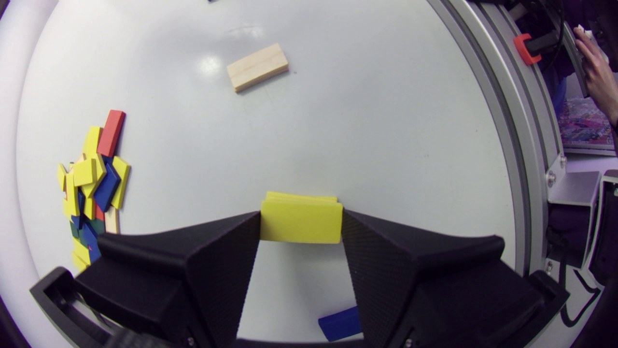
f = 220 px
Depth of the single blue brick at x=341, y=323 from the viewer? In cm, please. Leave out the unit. 12.0
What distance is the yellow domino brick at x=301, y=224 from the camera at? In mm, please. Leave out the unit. 137
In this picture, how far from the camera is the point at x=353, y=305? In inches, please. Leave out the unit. 5.1
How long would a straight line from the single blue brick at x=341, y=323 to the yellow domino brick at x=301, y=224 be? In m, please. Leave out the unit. 0.080
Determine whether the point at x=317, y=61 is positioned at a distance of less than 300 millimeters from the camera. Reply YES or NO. YES.
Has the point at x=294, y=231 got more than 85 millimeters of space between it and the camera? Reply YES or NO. YES.
